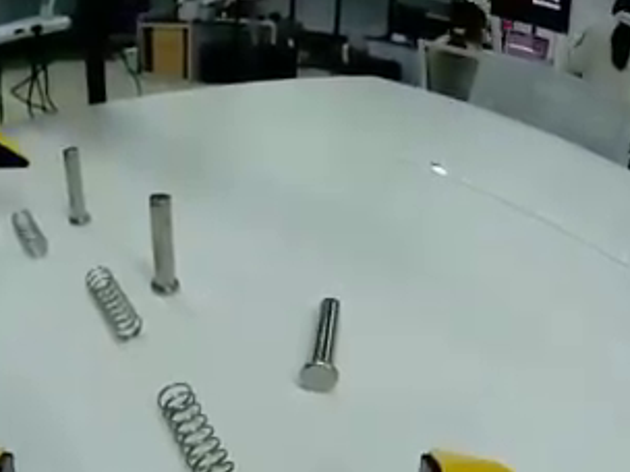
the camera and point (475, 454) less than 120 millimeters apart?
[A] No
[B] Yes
[A]
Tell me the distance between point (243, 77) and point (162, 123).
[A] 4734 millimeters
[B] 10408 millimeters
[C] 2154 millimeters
[A]
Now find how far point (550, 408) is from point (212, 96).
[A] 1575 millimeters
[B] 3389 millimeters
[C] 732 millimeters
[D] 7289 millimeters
[C]
